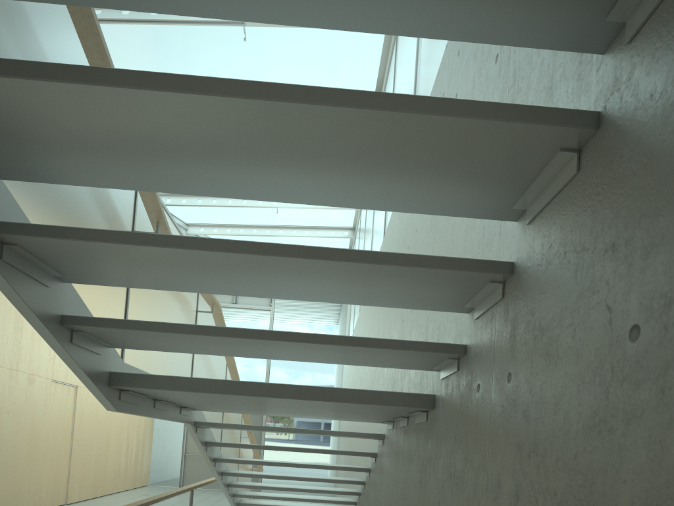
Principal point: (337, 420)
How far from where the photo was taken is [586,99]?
1231 mm

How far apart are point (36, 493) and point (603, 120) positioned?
9.04 meters

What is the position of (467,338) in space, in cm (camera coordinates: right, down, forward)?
(49, -31, 210)

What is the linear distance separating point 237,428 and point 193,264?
9.02ft

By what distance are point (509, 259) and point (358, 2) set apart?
84 cm

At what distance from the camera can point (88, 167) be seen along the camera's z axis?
148cm

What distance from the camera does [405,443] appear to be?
342cm

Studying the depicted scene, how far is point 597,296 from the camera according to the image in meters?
1.12

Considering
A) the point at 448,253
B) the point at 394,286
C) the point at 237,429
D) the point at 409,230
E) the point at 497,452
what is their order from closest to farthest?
the point at 497,452 < the point at 394,286 < the point at 448,253 < the point at 409,230 < the point at 237,429

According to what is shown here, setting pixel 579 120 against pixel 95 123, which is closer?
pixel 579 120

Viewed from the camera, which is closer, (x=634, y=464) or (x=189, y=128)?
(x=634, y=464)

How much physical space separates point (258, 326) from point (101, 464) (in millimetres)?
5474

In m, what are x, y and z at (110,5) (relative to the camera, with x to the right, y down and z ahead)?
(-0.45, -0.83, 1.12)

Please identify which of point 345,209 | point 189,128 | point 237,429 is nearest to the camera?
point 189,128

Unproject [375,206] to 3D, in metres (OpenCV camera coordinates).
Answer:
(0.11, -0.61, 1.60)

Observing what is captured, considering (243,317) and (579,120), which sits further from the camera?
(243,317)

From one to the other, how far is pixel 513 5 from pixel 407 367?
1586 mm

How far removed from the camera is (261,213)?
12050 millimetres

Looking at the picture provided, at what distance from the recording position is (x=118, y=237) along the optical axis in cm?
160

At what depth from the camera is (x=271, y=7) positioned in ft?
3.60

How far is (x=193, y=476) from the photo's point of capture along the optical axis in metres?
14.3

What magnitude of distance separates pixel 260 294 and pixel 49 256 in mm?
688

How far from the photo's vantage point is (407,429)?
3.36 m
